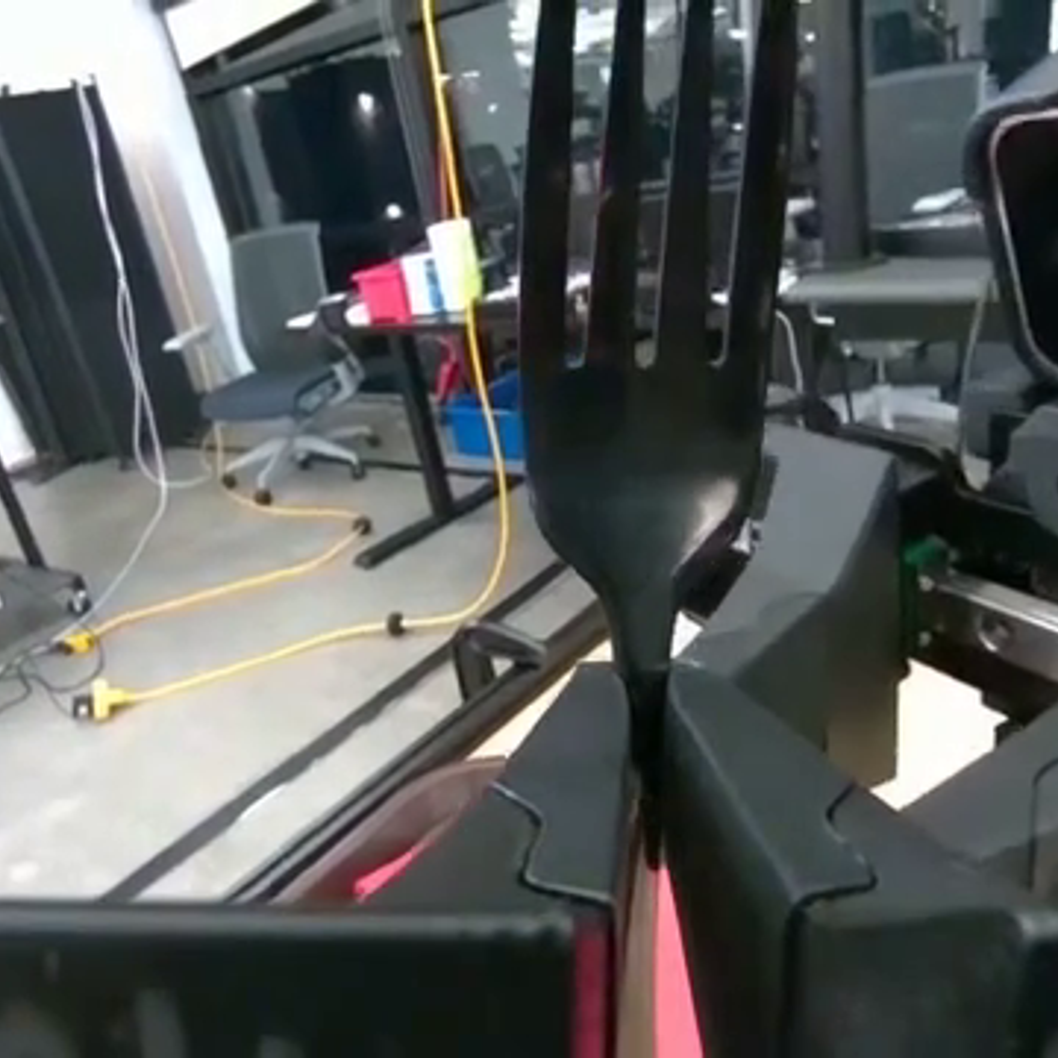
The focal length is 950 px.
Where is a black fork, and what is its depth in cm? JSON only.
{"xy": [645, 421], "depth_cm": 10.9}
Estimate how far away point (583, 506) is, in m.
0.110
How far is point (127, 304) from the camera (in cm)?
460.1
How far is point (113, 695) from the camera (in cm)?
261.5
